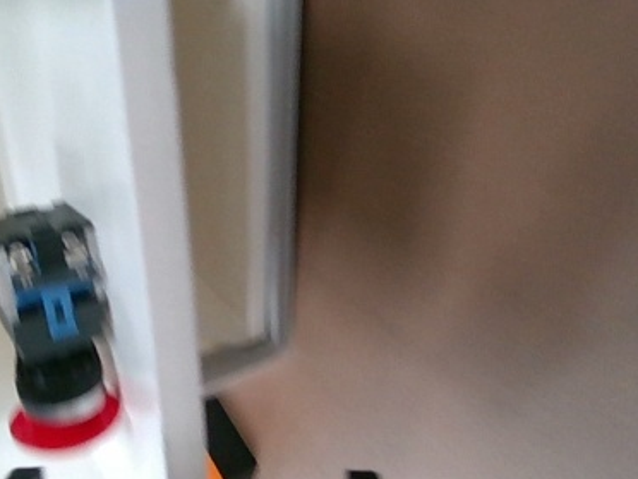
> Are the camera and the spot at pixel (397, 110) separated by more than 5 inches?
yes
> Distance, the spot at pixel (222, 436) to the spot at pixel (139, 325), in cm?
40 centimetres
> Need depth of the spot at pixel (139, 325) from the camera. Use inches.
6 inches
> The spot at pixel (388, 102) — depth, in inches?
12 inches
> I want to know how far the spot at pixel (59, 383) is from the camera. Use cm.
20 centimetres
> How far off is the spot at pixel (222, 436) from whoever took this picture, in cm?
53 centimetres
